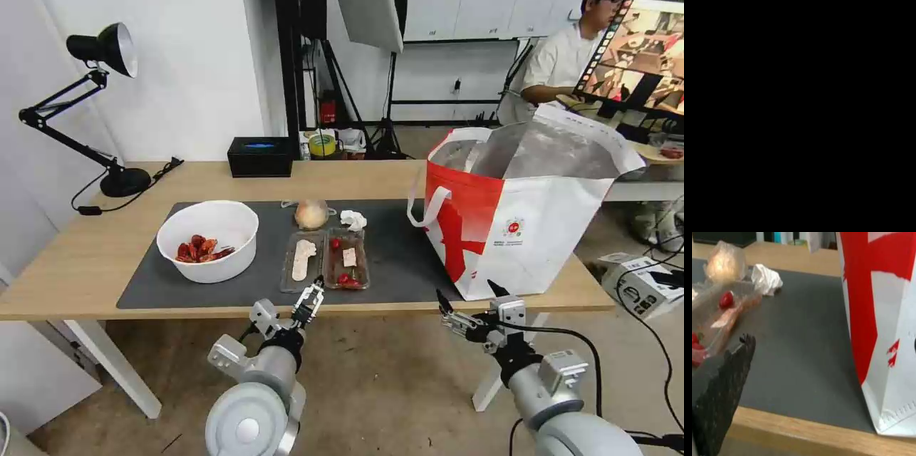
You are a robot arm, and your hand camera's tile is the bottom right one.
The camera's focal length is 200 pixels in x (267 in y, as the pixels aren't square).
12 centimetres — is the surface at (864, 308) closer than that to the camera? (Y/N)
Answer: N
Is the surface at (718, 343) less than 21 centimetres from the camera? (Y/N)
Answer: N
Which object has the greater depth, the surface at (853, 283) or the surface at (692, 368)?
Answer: The surface at (692, 368) sits farther back.
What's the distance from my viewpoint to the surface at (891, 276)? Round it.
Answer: I'd say 17 centimetres.
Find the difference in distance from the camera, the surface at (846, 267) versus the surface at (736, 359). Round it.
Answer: The surface at (846, 267) is 13 centimetres farther back.
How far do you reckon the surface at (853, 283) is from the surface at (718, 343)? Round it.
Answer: It's about 21 centimetres.
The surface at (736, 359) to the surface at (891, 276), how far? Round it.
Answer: roughly 14 centimetres
